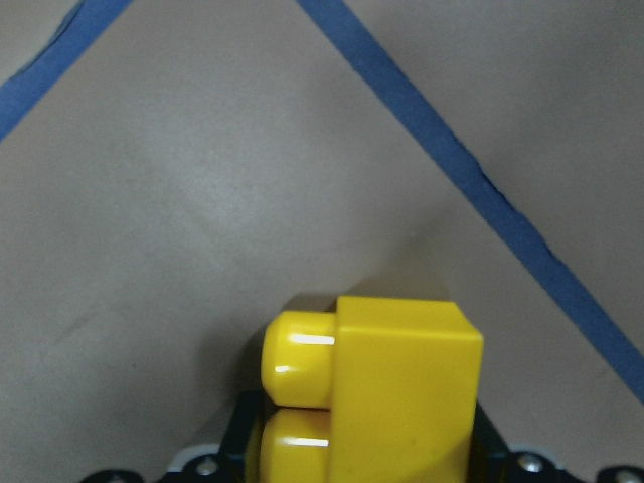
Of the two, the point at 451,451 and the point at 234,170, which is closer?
the point at 451,451

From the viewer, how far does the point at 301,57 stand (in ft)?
0.498

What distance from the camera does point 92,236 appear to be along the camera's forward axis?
160 millimetres

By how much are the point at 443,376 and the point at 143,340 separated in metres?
0.103

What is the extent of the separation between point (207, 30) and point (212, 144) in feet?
0.117

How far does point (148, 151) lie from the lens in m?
0.156

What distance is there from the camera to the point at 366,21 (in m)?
0.150

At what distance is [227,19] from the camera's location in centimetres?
14.9

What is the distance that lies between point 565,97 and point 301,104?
3.46 inches

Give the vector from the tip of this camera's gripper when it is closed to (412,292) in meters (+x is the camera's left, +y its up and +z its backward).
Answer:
(-0.019, 0.040, -0.006)

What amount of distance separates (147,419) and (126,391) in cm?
1.3

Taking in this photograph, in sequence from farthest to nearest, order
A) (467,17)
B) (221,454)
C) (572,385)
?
1. (572,385)
2. (467,17)
3. (221,454)

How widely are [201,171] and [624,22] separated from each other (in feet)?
0.485

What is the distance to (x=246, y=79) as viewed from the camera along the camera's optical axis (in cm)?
15.3

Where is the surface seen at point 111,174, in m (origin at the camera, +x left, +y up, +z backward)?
(0.072, 0.023, -0.157)

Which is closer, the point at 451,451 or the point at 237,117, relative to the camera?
the point at 451,451

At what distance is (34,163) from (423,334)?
13.8cm

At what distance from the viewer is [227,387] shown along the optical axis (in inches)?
6.71

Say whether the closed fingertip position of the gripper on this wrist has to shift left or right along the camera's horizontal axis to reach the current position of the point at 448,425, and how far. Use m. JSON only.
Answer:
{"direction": "right", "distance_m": 0.023}

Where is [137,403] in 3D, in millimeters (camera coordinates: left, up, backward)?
(68, -58, -169)

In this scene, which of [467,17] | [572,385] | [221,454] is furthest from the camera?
[572,385]

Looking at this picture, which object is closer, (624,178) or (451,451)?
(451,451)

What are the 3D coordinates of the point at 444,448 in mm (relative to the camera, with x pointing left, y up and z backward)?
(-35, -59, -135)

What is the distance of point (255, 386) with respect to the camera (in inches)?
6.71

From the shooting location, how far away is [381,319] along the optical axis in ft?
0.475

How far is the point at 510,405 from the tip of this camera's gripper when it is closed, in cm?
5.9
